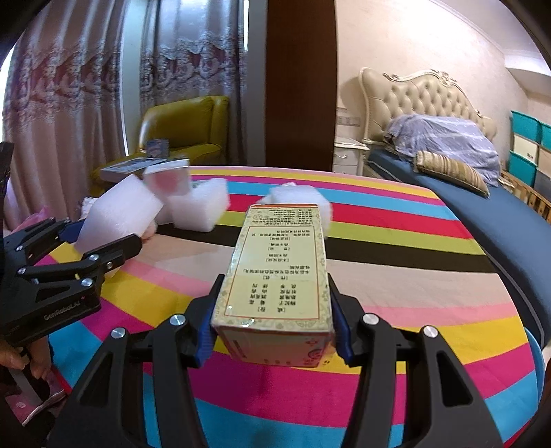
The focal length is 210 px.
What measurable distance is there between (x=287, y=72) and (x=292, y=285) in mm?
786

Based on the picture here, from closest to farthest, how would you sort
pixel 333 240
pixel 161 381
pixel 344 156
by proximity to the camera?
pixel 161 381 < pixel 333 240 < pixel 344 156

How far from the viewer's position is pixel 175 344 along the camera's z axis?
61 millimetres

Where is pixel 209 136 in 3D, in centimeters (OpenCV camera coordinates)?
(-49.9, -68.5, 146.9)

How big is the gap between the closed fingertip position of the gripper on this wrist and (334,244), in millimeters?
147

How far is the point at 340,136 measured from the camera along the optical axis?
178.3 cm

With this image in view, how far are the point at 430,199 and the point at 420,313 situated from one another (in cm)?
34.2

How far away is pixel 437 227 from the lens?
0.29 m

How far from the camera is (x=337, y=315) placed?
0.269ft

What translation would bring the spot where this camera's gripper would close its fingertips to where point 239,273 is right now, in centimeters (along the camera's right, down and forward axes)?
(-1.9, -1.4, -2.7)

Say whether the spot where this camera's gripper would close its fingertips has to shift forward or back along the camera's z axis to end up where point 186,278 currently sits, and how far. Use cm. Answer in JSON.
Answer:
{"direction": "forward", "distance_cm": 7.8}

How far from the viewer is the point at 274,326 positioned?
0.256 feet

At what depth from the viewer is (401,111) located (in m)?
1.50

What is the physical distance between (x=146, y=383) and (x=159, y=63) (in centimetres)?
233.1

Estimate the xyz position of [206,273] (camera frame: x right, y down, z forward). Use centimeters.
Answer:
(-7.3, 4.9, 21.5)

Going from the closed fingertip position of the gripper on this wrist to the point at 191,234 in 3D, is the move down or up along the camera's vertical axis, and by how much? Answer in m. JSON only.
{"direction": "up", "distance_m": 0.026}

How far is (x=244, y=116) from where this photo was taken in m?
1.60

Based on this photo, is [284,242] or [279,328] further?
[284,242]

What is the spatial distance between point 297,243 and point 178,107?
178.1 cm

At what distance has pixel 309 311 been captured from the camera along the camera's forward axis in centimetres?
8.3

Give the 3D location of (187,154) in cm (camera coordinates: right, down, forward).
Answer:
(-48.2, -39.8, 106.4)

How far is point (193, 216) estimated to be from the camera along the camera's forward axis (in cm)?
27.0

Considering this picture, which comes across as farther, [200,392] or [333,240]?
[333,240]

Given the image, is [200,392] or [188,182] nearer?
[200,392]

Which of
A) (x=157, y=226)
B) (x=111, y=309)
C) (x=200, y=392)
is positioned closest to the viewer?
(x=200, y=392)

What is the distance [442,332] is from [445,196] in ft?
3.26

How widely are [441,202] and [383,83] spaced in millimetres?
1710
